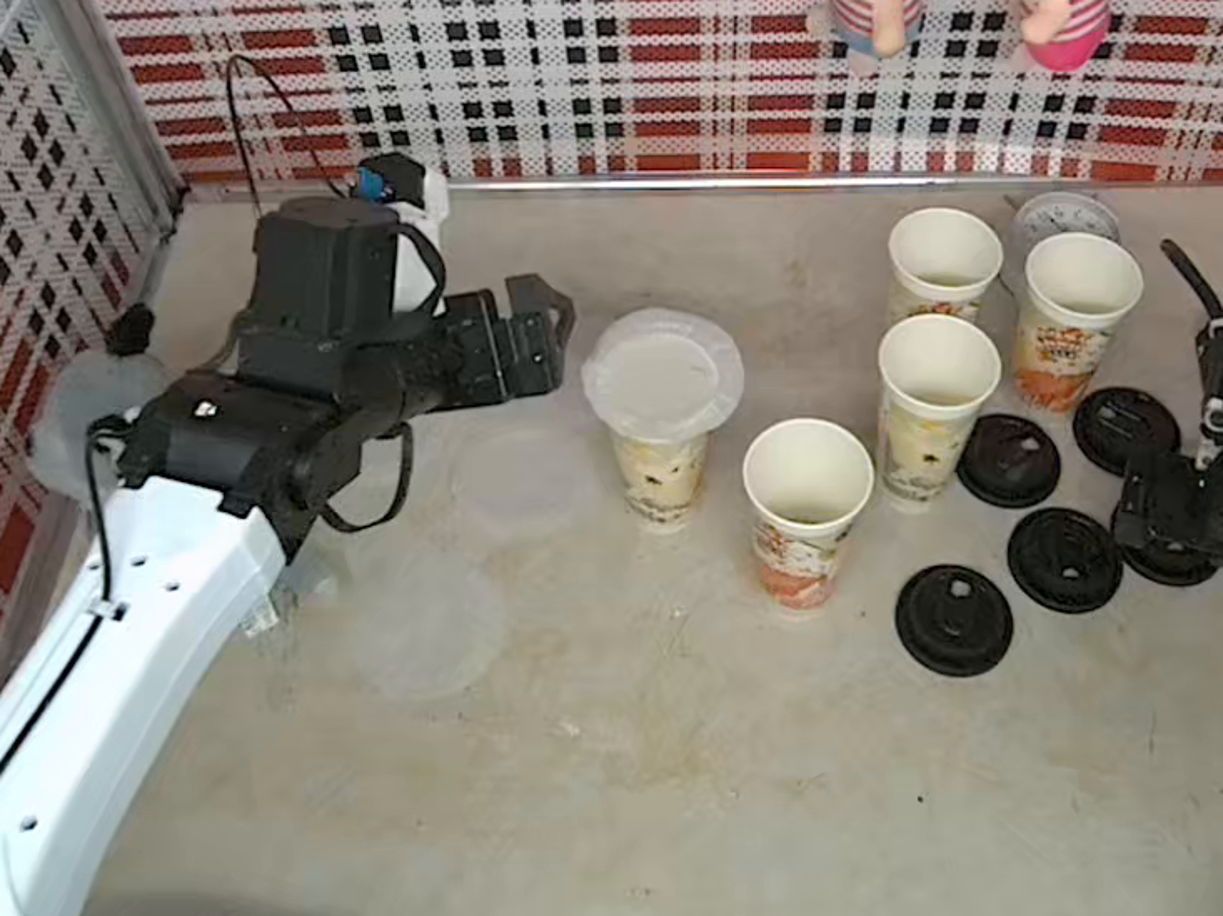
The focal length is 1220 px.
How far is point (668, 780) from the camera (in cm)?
86.8
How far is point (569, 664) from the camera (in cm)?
92.1
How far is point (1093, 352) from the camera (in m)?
0.958
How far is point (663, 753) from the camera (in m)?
0.879
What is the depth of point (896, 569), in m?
0.977
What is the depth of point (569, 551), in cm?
98.9
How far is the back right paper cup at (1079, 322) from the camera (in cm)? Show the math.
Actual size: about 15.2 cm
Edge pixels: (1068, 411), (1090, 232)
Size in the image = sqrt((1090 - 1068)^2 + (411 - 232)^2) = 180 px
Depth = focal length * actual size / size in the image = 1220 * 15.2 / 180 = 103.0 cm
